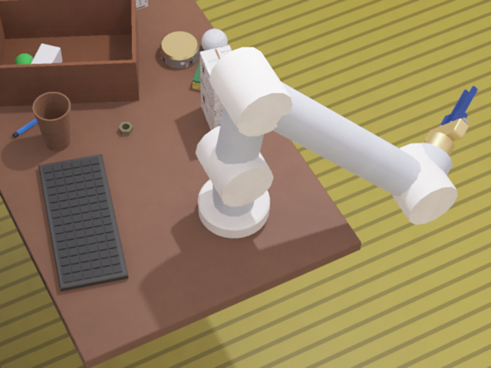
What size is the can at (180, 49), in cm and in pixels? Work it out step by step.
Physical size ≈ 8.3 cm
Endpoints: (160, 49), (199, 49)
Size in pixels = 199 − 160 = 39 px
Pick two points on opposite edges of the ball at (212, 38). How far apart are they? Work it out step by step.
Physical size ≈ 5.3 cm
Endpoints: (201, 41), (225, 35)
Size in pixels = √((225 − 201)² + (41 − 35)²) = 25 px
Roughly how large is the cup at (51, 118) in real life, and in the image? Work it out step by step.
Physical size ≈ 12.0 cm
Endpoints: (51, 92), (51, 149)
Size in pixels = 149 − 92 = 57 px
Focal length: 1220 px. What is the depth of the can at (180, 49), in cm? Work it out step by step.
Distance from the camera = focal length × physical size ÷ size in pixels = 1220 × 8.3 ÷ 39 = 259.6 cm
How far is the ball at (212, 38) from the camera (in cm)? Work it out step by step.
Distance from the camera = focal length × physical size ÷ size in pixels = 1220 × 5.3 ÷ 25 = 258.6 cm
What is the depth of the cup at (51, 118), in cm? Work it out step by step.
Distance from the camera = focal length × physical size ÷ size in pixels = 1220 × 12.0 ÷ 57 = 256.8 cm
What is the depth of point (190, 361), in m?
3.10
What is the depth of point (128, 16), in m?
2.66
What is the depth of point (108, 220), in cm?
239.0
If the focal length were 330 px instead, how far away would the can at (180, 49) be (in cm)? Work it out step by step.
Distance from the camera = focal length × physical size ÷ size in pixels = 330 × 8.3 ÷ 39 = 70.2 cm
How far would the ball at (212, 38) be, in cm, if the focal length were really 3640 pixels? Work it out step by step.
Distance from the camera = focal length × physical size ÷ size in pixels = 3640 × 5.3 ÷ 25 = 771.7 cm
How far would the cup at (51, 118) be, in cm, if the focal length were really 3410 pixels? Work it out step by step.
Distance from the camera = focal length × physical size ÷ size in pixels = 3410 × 12.0 ÷ 57 = 717.9 cm
